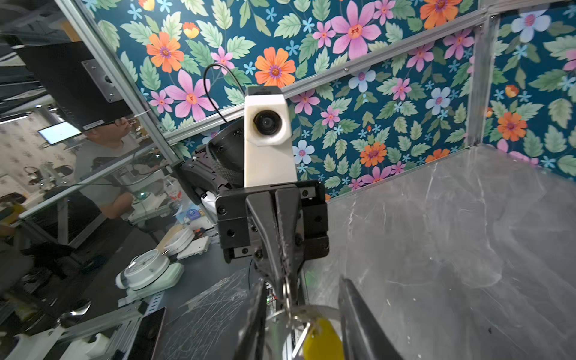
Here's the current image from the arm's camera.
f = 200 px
<question>Need to align with the yellow tag: what's my horizontal and vertical correction (millimeters)? No need to be exact.</question>
<answer>Right: 14 mm, then down: 24 mm.</answer>
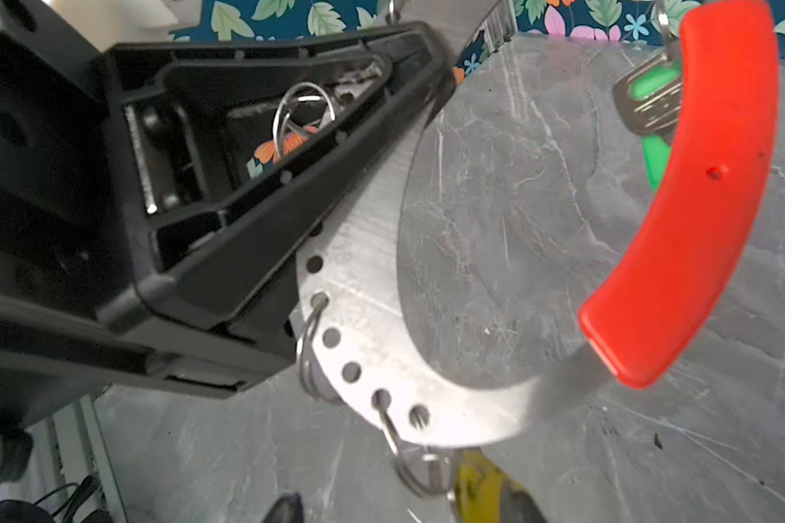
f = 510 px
<question>Need to align with the yellow tag: what's my horizontal and vertical correction (millimeters)? No need to be exact.</question>
<answer>Right: 16 mm, then up: 4 mm.</answer>
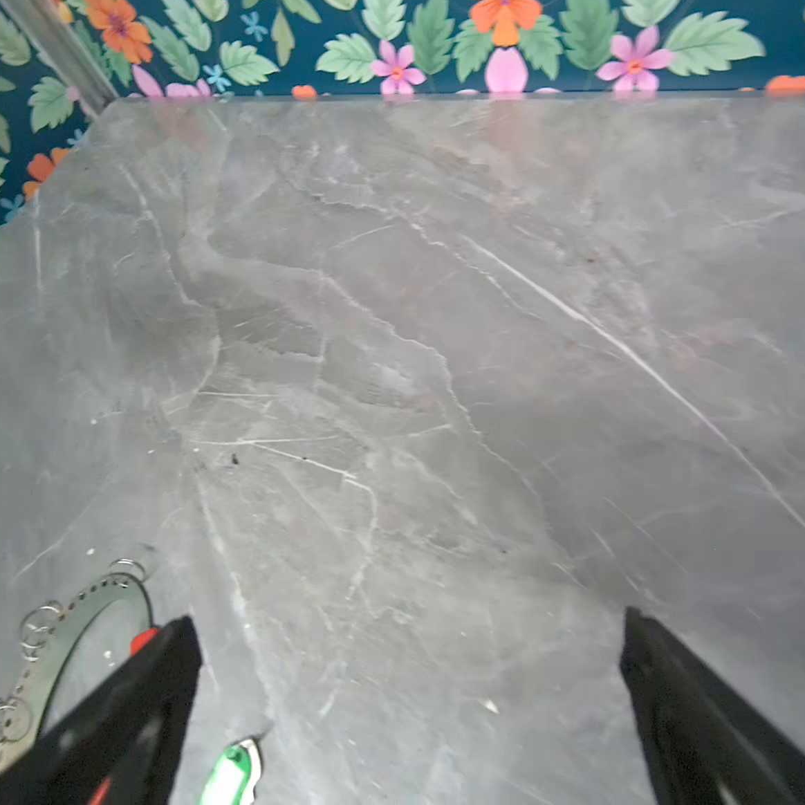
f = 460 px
<question>Need to align with the green-tagged key: what's my horizontal and vertical correction (millimeters)? No need to be exact.</question>
<answer>Left: 91 mm, then down: 202 mm.</answer>
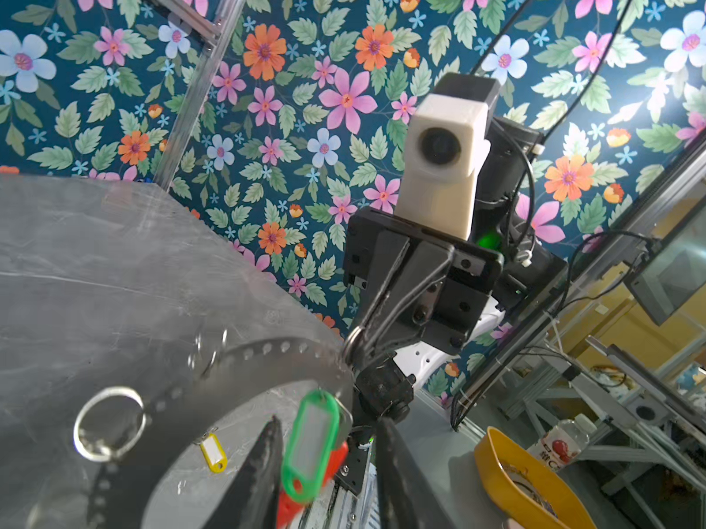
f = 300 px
<question>Need to align with the yellow tag: what's my horizontal and vertical correction (millimeters)? No need to be exact.</question>
<answer>Left: 145 mm, then down: 263 mm.</answer>
